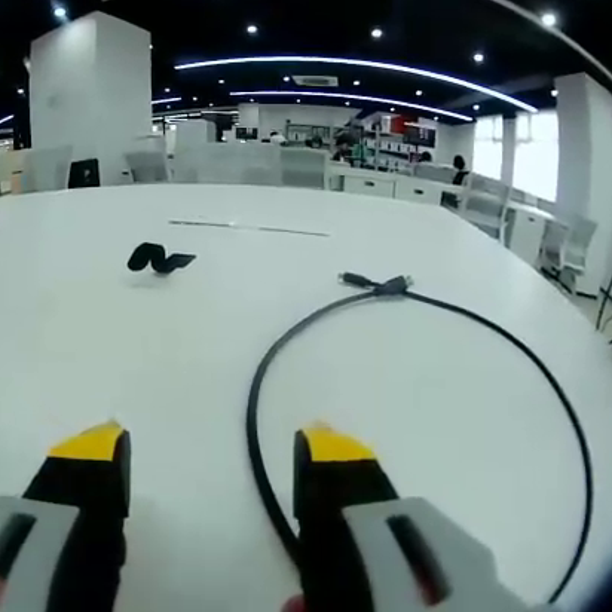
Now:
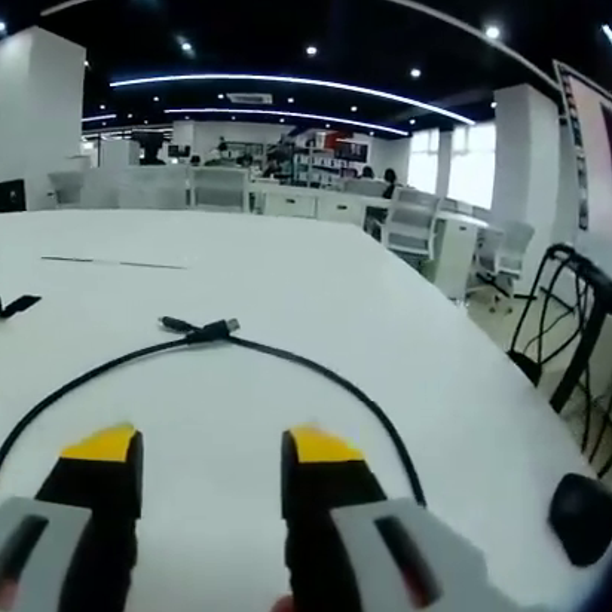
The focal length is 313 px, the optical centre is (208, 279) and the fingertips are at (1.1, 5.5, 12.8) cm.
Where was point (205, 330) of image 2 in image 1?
[388, 285]
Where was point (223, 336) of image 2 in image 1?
[401, 291]
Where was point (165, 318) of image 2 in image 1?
[346, 274]
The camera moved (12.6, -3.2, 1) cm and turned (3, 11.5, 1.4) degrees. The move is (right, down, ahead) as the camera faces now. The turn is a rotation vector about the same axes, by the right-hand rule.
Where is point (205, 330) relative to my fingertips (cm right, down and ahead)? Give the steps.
Match in image 1: (388, 285)
Lens distortion: too large to triangulate
Estimated depth: about 29.7 cm
Right of the camera = (x - centre x) * depth / focal length = (205 - 208) * 29.7 / 313 = -0.3 cm
Down from the camera = (y - centre y) * depth / focal length = (330 - 279) * 29.7 / 313 = 4.8 cm
From the fingertips = (right, down, depth) - fingertips = (-0.3, 4.8, 29.7) - (1.1, 5.5, 12.8) = (-1.4, -0.7, 16.9) cm
Between the fingers? no
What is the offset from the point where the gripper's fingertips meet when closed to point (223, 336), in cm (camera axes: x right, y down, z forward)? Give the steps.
Match in image 1: (401, 291)
Lens distortion: too large to triangulate
Estimated depth: about 30.1 cm
Right of the camera = (x - centre x) * depth / focal length = (223 - 208) * 30.1 / 313 = 1.4 cm
Down from the camera = (y - centre y) * depth / focal length = (336 - 279) * 30.1 / 313 = 5.5 cm
From the fingertips = (right, down, depth) - fingertips = (1.4, 5.5, 30.1) - (1.1, 5.5, 12.8) = (0.3, 0.0, 17.3) cm
Between the fingers? no
